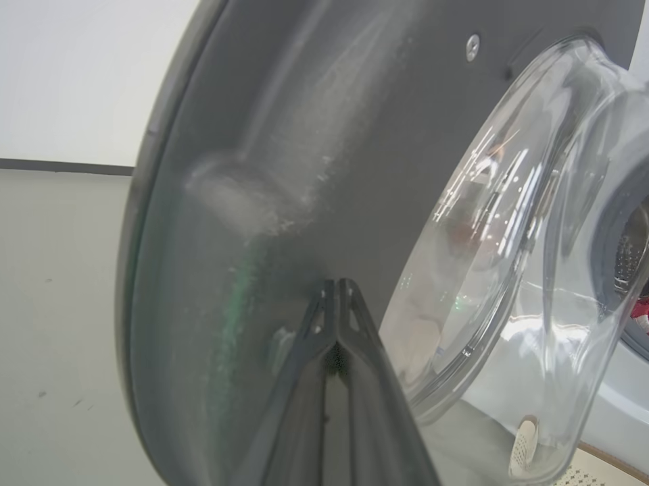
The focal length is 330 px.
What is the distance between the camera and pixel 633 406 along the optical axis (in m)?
0.422

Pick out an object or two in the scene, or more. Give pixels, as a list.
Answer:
- white wall (5, 74)

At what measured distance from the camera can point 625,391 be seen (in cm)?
42.5

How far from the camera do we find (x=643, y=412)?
1.357ft

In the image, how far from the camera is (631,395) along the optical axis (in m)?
0.421
